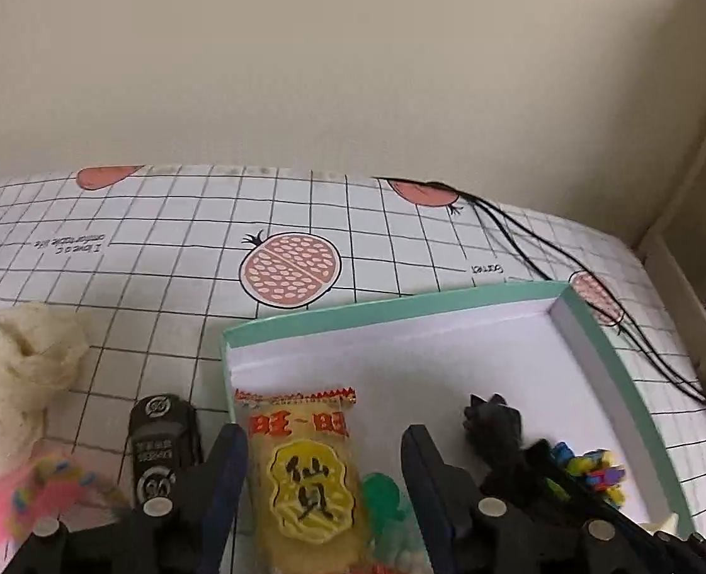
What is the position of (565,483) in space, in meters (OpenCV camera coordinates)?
(0.092, 0.078, 0.130)

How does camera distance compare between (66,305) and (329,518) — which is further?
(66,305)

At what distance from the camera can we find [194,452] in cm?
14.0

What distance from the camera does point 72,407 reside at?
0.503 feet

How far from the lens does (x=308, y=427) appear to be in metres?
0.14

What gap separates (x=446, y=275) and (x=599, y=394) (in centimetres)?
13.6

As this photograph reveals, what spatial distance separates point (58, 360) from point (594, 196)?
0.53 metres

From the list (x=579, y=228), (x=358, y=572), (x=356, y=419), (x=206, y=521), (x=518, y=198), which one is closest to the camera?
(x=206, y=521)

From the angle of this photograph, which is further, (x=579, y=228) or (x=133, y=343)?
(x=579, y=228)

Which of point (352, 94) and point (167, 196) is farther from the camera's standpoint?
point (352, 94)

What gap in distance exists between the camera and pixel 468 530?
2.69 inches

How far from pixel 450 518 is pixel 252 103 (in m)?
0.35

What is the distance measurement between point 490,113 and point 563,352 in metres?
0.24

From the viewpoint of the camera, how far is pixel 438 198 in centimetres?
33.1

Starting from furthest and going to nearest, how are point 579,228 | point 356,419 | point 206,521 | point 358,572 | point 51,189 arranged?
point 579,228
point 51,189
point 356,419
point 358,572
point 206,521

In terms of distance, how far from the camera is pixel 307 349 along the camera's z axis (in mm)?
195

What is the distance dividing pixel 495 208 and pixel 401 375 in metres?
0.20

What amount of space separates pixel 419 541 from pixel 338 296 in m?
0.15

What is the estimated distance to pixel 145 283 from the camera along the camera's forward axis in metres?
0.22

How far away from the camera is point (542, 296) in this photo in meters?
0.24

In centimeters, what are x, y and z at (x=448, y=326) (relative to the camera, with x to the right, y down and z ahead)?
(5.7, 2.3, 22.5)

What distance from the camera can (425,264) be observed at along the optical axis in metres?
0.27

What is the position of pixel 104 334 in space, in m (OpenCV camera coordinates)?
(-0.141, 0.023, 0.187)
